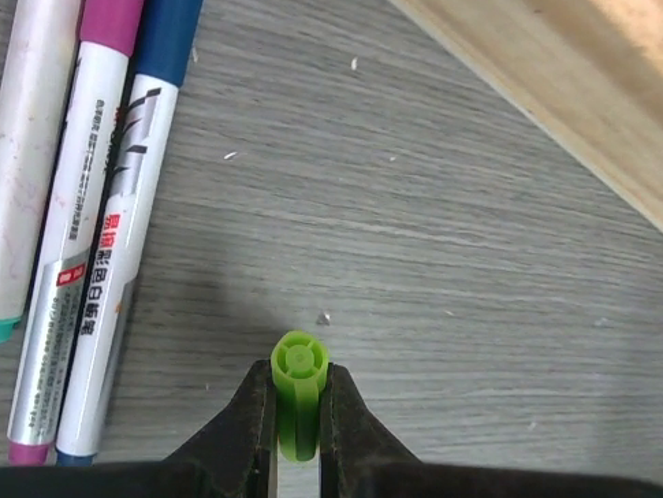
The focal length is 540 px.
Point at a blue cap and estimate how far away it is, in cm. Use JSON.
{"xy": [172, 6], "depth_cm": 11.5}
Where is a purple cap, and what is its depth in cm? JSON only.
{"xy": [108, 15], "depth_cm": 11.0}
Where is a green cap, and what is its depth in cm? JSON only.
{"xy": [300, 357], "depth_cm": 11.5}
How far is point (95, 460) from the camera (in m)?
0.146
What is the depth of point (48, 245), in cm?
11.9
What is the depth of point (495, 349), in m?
0.189
